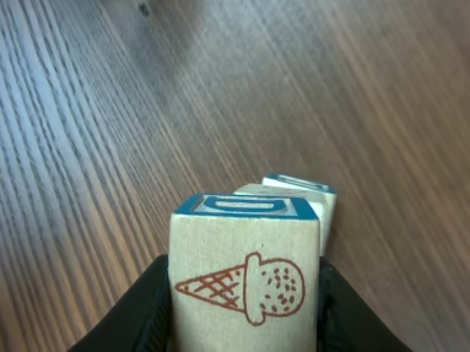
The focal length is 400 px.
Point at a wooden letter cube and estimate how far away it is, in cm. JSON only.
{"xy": [243, 237], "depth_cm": 7.9}
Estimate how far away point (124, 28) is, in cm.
20.9
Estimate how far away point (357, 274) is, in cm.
18.2
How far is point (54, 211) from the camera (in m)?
0.21
